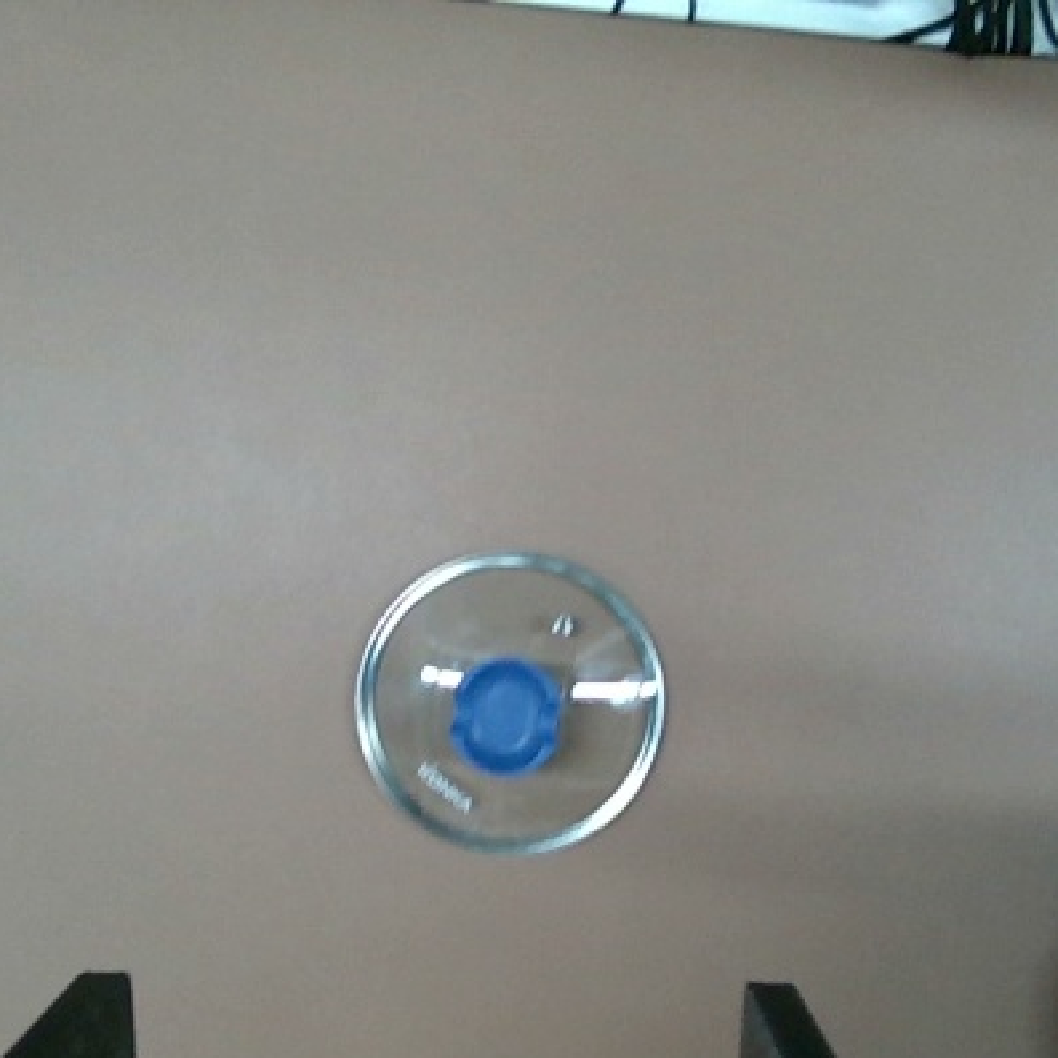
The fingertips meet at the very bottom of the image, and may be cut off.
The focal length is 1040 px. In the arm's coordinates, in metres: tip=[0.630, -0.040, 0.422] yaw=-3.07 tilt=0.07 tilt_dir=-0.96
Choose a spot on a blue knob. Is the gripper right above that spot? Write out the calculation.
Blue knob: pixel (505, 731)
Going straight down, the gripper lands at: (513, 754)
Gap right in the picture ≈ -0.004 m
Gap up in the picture ≈ 0.011 m
Picture right, in the arm's axes = (cos(yaw), sin(yaw)) = (cos(-3.07), sin(-3.07)) = (-0.997, -0.072)
Picture up, in the arm's axes = (-sin(yaw), cos(yaw)) = (0.072, -0.997)
Move = gap right × picture right + gap up × picture up = -0.004 × (-0.997, -0.072) + 0.011 × (0.072, -0.997) = (0.005, -0.011) m
Target = tip + move = (0.630, -0.040) + (0.005, -0.011) = (0.635, -0.051) m
Length of the move = √(0.005² + (-0.011)²) = 0.012 m
Lined up (within 0.02 m)? 0.012 < 0.02, so yes
